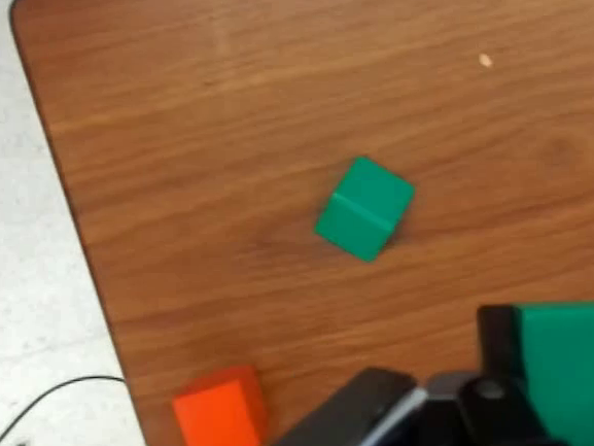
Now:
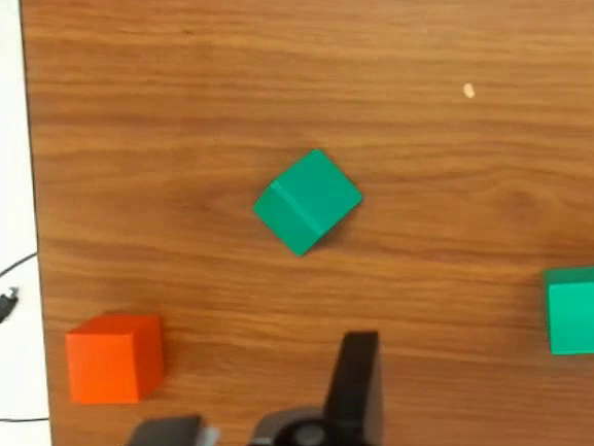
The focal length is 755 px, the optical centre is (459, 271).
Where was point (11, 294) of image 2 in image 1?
out of view
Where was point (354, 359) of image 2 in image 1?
on the gripper
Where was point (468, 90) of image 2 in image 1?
[485, 60]
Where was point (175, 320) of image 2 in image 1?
[265, 362]
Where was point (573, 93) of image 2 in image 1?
[580, 34]
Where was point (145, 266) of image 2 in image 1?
[225, 318]
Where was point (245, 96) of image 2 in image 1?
[279, 127]
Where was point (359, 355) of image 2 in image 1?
on the gripper
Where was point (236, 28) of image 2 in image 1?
[253, 66]
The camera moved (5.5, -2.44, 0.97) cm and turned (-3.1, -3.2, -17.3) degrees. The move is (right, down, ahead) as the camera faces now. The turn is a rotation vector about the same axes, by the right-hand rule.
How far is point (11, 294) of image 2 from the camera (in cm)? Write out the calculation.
In image 1: out of view, so can't triangulate
Depth by eye ≈ 115.1 cm
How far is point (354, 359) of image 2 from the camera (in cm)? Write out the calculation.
In image 1: it moves with the camera, so can't triangulate
Depth by eye ≈ 13.8 cm
